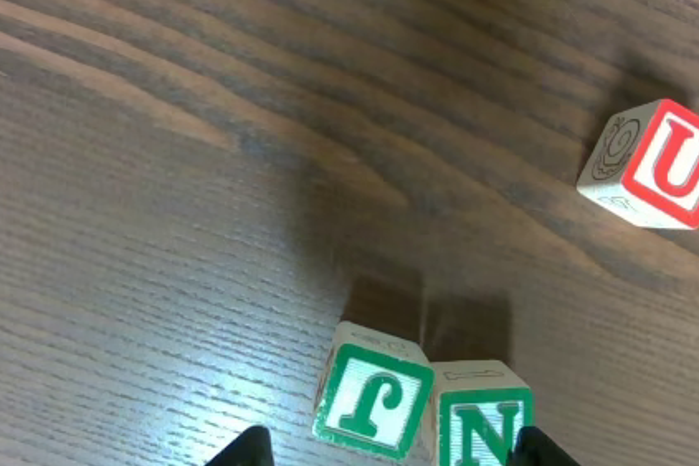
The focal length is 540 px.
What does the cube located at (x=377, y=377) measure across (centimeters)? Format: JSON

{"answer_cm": 3.1}

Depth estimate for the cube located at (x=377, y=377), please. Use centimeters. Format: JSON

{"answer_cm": 15.7}

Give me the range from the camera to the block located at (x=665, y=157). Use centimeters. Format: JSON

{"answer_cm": 16.0}

